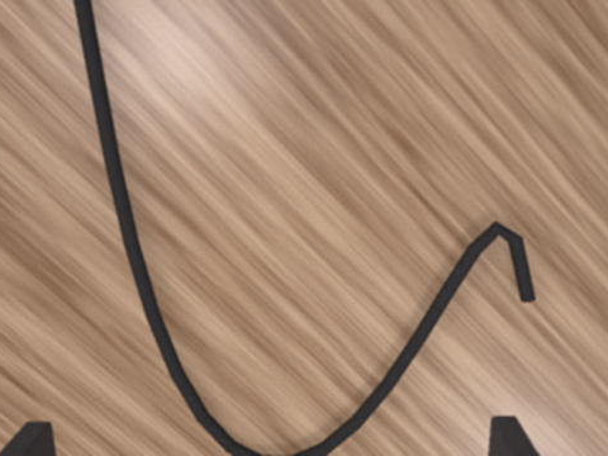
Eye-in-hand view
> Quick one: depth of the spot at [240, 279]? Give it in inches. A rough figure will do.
I'd say 6in.
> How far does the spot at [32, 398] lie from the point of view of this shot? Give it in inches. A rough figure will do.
About 6in from the camera.
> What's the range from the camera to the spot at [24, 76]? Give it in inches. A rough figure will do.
Its depth is about 6in.
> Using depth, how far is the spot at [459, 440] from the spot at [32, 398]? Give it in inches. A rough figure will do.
Best guess: 5in.
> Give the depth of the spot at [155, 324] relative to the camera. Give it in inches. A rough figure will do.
6in from the camera.
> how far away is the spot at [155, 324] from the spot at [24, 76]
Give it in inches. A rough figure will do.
approx 3in
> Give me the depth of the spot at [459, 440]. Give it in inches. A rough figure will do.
6in, roughly.
